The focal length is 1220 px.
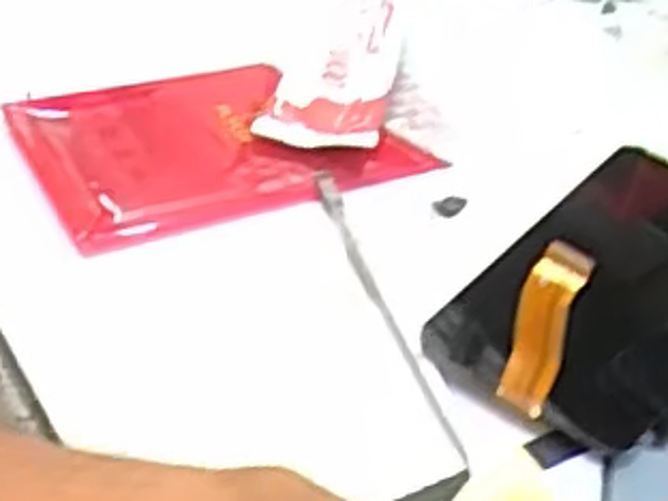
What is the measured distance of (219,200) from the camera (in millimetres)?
421

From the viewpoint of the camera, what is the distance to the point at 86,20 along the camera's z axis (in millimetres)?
604

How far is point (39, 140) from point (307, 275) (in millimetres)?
328

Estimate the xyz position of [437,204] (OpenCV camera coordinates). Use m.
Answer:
(0.037, -0.017, 0.441)

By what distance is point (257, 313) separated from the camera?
0.789m

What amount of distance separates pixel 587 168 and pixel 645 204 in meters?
0.212

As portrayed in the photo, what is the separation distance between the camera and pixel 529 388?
35.6 centimetres

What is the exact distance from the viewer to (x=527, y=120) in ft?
1.595

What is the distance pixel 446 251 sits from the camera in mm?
437

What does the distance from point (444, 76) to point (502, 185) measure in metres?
0.067

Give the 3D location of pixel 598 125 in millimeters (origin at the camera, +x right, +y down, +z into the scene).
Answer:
(105, -50, 488)

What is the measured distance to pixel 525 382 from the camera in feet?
1.165

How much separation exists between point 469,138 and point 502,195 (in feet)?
0.110

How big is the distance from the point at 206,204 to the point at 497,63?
0.531ft

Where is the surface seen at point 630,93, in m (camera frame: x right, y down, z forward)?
(0.121, -0.064, 0.502)

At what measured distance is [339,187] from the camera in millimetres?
436

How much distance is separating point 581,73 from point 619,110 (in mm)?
30

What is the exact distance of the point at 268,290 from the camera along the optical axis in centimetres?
77.1
